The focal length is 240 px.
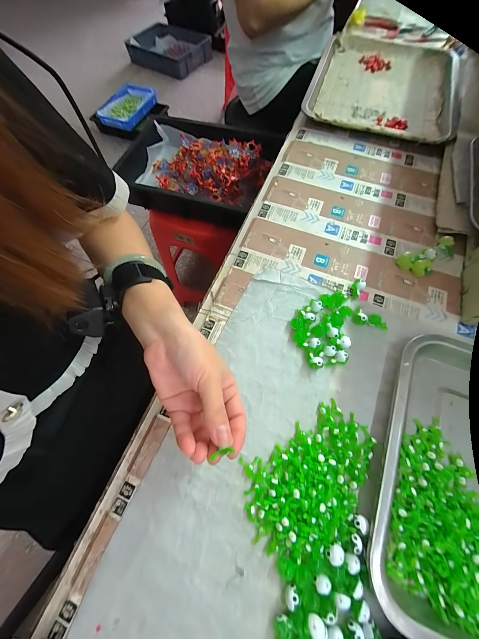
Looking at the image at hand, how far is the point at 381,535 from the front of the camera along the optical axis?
0.211m

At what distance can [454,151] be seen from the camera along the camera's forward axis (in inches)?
15.70

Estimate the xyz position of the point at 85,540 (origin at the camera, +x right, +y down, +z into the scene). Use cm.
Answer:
(-14.8, 21.2, 23.4)

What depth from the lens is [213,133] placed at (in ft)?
2.505

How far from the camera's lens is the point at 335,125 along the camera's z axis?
42.7 centimetres

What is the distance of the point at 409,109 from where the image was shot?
449 millimetres

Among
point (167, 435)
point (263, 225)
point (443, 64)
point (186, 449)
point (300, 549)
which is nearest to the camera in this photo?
point (186, 449)

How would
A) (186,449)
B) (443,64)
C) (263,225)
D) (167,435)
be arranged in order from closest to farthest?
1. (186,449)
2. (167,435)
3. (263,225)
4. (443,64)

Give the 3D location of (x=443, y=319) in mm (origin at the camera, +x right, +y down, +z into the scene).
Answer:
(256, 0, 306)

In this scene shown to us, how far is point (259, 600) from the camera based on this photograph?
0.690 feet

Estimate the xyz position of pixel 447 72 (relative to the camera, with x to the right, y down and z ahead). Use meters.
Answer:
(0.413, -0.489, 0.482)

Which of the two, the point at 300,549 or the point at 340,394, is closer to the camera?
the point at 300,549

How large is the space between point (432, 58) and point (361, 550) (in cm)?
86.5

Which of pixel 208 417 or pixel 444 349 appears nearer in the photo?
pixel 208 417

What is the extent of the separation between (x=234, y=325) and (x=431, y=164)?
1.421ft

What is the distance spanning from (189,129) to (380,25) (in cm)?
53.5

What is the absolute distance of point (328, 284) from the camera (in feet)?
1.071

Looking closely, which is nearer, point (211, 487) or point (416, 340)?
point (211, 487)

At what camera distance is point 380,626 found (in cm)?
19.7

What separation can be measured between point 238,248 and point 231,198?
1.401 ft

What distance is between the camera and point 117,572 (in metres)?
0.220

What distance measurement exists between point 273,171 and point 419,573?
516mm

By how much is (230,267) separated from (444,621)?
389 mm
